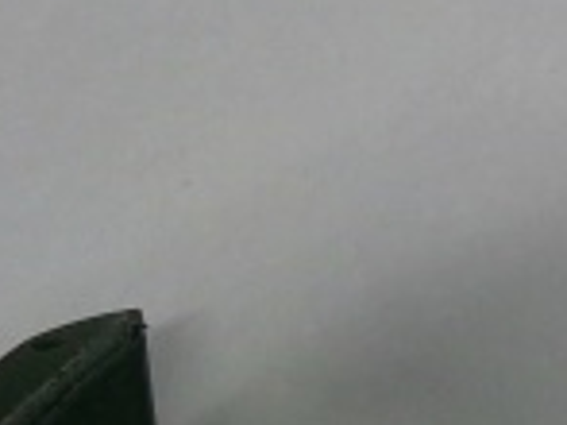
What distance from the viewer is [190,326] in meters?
0.116

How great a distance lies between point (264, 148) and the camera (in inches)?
5.08

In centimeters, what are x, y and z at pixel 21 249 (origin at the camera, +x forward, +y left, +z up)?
(12.8, 3.6, -0.6)

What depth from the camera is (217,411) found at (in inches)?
4.31

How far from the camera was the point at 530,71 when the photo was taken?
0.127 m

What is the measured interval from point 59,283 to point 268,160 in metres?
0.033

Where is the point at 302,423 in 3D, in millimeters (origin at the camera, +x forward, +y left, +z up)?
(106, -3, -27)

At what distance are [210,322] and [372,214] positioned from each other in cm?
2.7

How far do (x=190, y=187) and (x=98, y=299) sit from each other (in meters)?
0.020

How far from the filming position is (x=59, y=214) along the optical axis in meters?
0.130

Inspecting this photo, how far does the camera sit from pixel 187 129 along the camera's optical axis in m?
0.133

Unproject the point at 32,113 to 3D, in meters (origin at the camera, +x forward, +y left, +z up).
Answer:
(0.141, 0.037, 0.015)

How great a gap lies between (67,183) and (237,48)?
0.033 metres

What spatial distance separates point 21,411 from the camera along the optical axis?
0.073m

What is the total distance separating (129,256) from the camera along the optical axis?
0.124 m

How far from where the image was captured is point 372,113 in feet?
0.422

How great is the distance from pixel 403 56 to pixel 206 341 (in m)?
0.054

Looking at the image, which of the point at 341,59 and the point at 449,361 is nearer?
the point at 449,361
